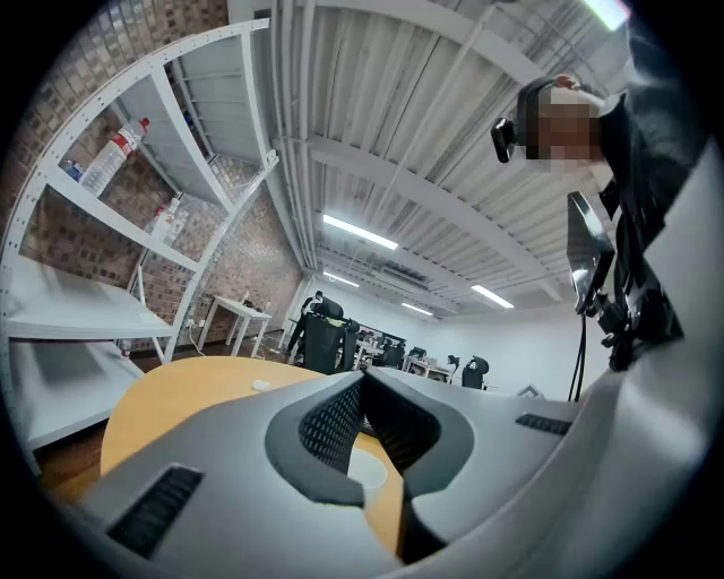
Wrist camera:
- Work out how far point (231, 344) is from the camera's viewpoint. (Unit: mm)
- Estimated at 2243mm.
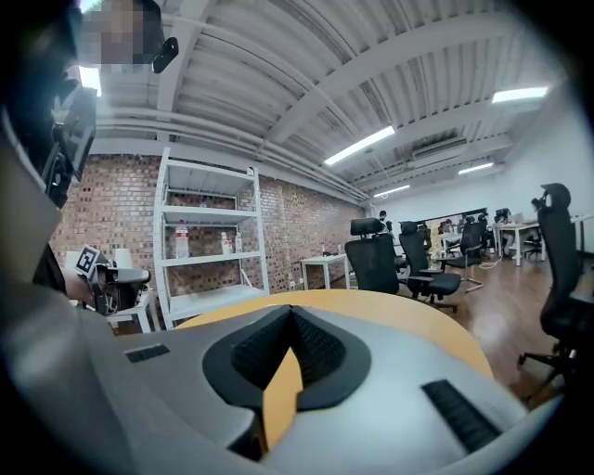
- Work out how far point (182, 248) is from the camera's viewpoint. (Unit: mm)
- Estimated at 939mm.
